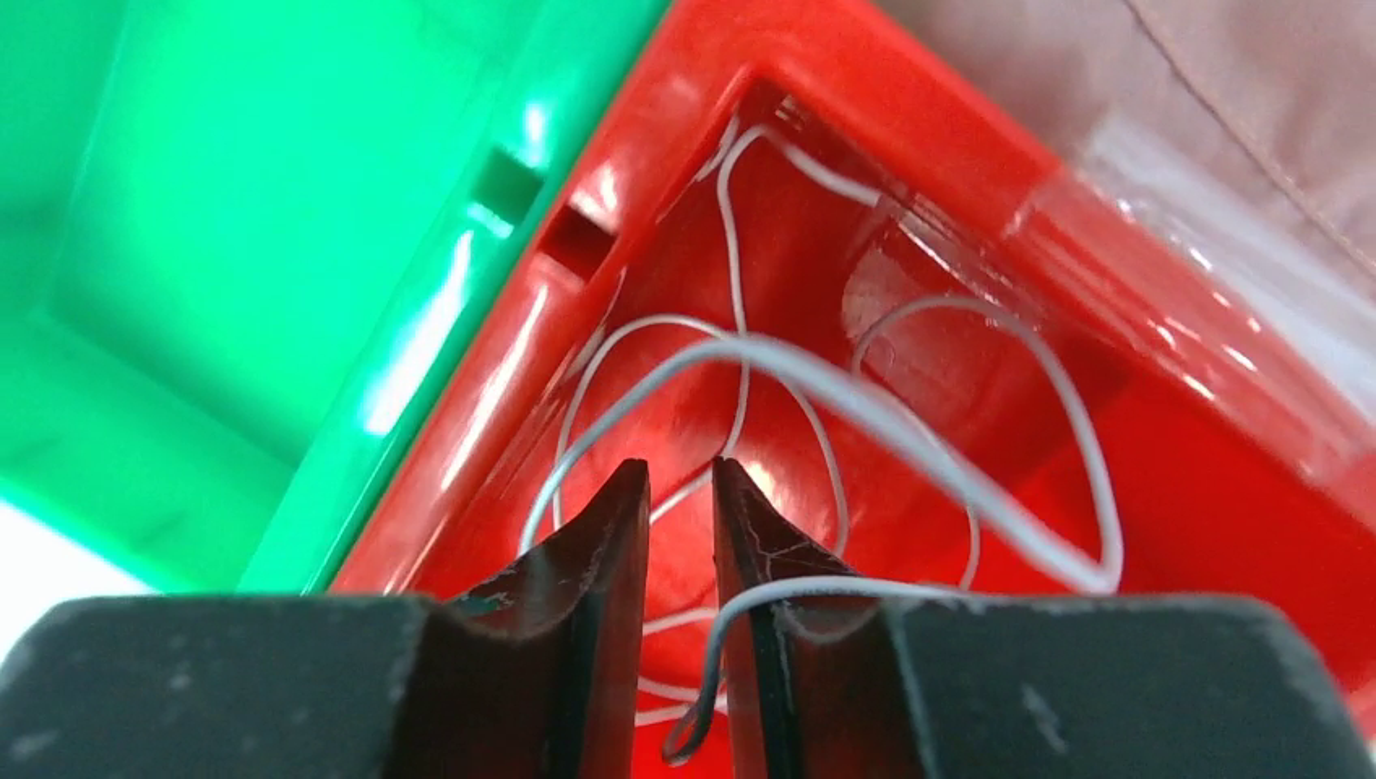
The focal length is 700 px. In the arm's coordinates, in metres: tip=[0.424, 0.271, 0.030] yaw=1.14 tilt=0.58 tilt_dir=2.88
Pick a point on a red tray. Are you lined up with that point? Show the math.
Red tray: pixel (805, 65)
Where the gripper would land: (684, 443)
Error right in the picture ≈ 0.020 m
Error up in the picture ≈ 0.072 m
Picture right, in the arm's axes = (cos(yaw), sin(yaw)) = (cos(1.14), sin(1.14)) = (0.418, 0.909)
Picture up, in the arm's axes = (-sin(yaw), cos(yaw)) = (-0.909, 0.418)
Move = error right · picture right + error up · picture up = 0.020 · (0.418, 0.909) + 0.072 · (-0.909, 0.418) = (-0.057, 0.048) m
Target = tip + move = (0.424, 0.271) + (-0.057, 0.048) = (0.367, 0.319) m
Length of the move = √((-0.057)² + 0.048²) = 0.075 m
Lined up (within 0.02 m)? 0.075 ≥ 0.02, so no
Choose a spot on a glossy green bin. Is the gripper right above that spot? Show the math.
Glossy green bin: pixel (289, 161)
Where the gripper would land: (684, 443)
Error right in the picture ≈ -0.087 m
Error up in the picture ≈ 0.062 m
Picture right, in the arm's axes = (cos(yaw), sin(yaw)) = (cos(1.14), sin(1.14)) = (0.418, 0.909)
Picture up, in the arm's axes = (-sin(yaw), cos(yaw)) = (-0.909, 0.418)
Move = error right · picture right + error up · picture up = -0.087 · (0.418, 0.909) + 0.062 · (-0.909, 0.418) = (-0.093, -0.053) m
Target = tip + move = (0.424, 0.271) + (-0.093, -0.053) = (0.331, 0.218) m
Length of the move = √((-0.093)² + (-0.053)²) = 0.107 m
Lined up (within 0.02 m)? 0.107 ≥ 0.02, so no
